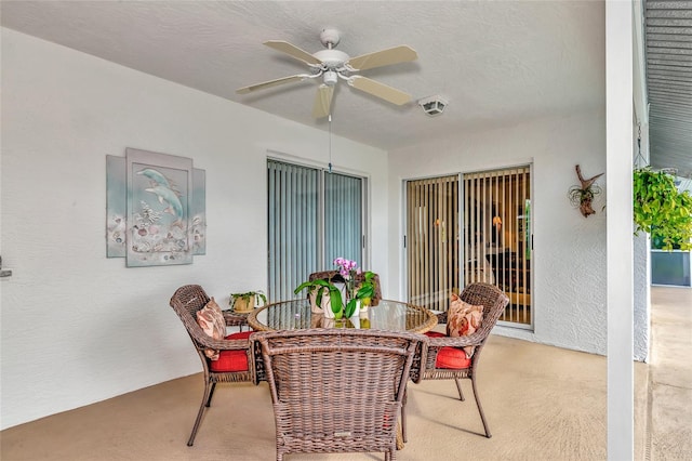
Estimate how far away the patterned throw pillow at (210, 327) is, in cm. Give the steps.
Endpoints: (206, 302), (220, 355)
Physical size ~ 33.8 cm
Size in the image = sqrt((220 - 206)**2 + (355 - 302)**2) = 55 px
Focal length ~ 370 px
Depth = focal length * physical size / size in the image = 370 * 33.8 / 55 = 227.4 cm
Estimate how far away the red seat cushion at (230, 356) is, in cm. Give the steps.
Endpoints: (208, 359), (248, 358)
Physical size ~ 23.3 cm
Size in the image = sqrt((248 - 208)**2 + (359 - 358)**2) = 40 px
Depth = focal length * physical size / size in the image = 370 * 23.3 / 40 = 215.5 cm
